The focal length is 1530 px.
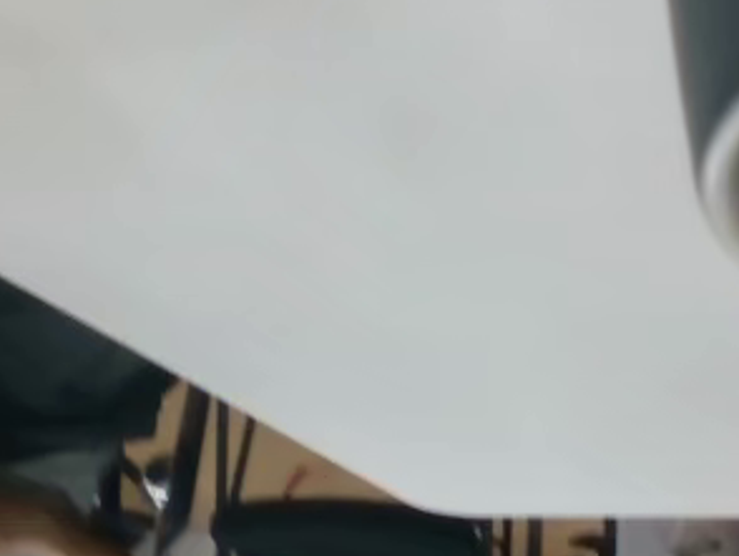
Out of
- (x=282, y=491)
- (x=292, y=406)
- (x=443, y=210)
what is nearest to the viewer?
(x=443, y=210)

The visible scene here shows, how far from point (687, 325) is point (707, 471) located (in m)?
0.17

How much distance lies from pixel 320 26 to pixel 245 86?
0.03m

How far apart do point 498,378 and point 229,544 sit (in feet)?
8.42

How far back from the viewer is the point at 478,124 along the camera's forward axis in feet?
1.13

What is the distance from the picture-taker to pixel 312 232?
41.3 cm

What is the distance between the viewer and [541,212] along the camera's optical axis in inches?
15.21

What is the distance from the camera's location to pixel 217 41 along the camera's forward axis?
0.32 metres

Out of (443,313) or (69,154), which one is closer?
(69,154)

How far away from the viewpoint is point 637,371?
49.6cm

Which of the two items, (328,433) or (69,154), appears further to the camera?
(328,433)

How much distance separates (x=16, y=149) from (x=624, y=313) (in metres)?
0.18

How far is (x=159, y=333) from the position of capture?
1.652 feet

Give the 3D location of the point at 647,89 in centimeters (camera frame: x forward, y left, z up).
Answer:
(32.4, -5.8, 4.0)

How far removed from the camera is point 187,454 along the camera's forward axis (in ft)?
5.21

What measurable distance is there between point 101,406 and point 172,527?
0.21m

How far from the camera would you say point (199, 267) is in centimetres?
44.4

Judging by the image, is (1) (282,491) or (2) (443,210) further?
(1) (282,491)

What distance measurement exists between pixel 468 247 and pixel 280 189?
0.06 m

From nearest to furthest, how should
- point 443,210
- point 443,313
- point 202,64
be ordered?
1. point 202,64
2. point 443,210
3. point 443,313

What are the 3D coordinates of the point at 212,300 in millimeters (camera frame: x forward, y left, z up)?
(468, 48, -7)

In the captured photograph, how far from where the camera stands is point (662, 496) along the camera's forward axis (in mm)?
651

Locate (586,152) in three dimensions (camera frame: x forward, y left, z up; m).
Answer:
(0.354, -0.050, 0.029)
